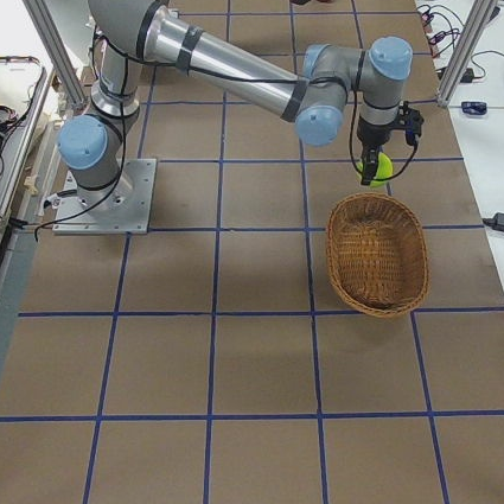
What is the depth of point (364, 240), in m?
1.14
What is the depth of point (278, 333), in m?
1.04
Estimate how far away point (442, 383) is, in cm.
97.7
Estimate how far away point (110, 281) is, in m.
1.11
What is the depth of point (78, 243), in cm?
116.0
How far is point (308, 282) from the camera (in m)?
1.10
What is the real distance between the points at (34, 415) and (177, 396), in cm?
30.9
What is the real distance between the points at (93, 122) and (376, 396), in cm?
91.0
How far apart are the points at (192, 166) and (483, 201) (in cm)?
87.5
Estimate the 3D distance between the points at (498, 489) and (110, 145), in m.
1.13
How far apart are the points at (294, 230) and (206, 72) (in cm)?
54.4
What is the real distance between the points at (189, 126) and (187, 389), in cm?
80.9
